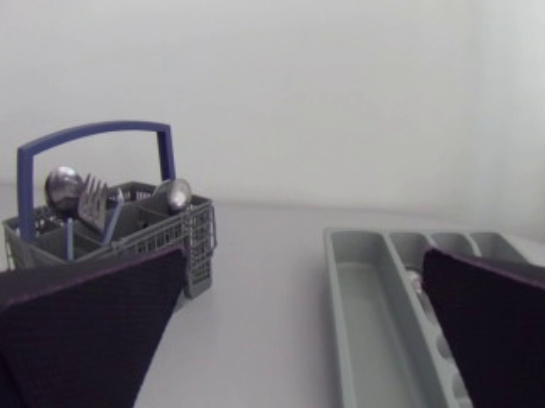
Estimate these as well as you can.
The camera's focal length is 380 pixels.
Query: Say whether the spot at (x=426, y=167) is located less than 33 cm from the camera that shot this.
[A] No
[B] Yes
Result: A
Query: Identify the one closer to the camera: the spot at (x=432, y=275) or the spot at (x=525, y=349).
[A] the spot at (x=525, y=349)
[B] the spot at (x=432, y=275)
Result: A
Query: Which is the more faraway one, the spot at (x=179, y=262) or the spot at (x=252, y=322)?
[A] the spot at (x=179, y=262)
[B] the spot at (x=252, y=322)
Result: B
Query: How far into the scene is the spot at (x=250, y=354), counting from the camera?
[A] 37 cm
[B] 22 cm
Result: A
